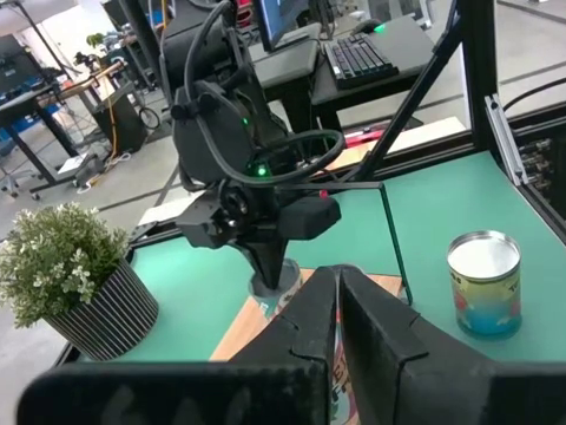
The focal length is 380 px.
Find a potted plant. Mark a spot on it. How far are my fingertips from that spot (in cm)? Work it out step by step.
Where the fingertips would meet: pixel (337, 283), depth ≈ 11.0 cm
Potted plant: pixel (66, 282), depth ≈ 48.1 cm
Ahead = object depth - fingertip depth = 48.1 - 11.0 = 37.1 cm
Right of the fingertips ≈ -30.9 cm
Down from the fingertips ≈ 6.5 cm
Total distance = √(ahead² + right² + down²) = √(37.1² + (-30.9)² + 6.5²) = 48.7 cm
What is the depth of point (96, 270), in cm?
51.7
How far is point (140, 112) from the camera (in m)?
4.662
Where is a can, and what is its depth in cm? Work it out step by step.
Location: (482, 252)
Opposite edges: (483, 232), (485, 337)
Apparent size = √((485 - 483)² + (337 - 232)²) = 105 px
True size ≈ 11.1 cm
Distance = focal length · true size / apparent size = 380 · 11.1 / 105 = 40.2 cm
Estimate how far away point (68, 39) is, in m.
4.450
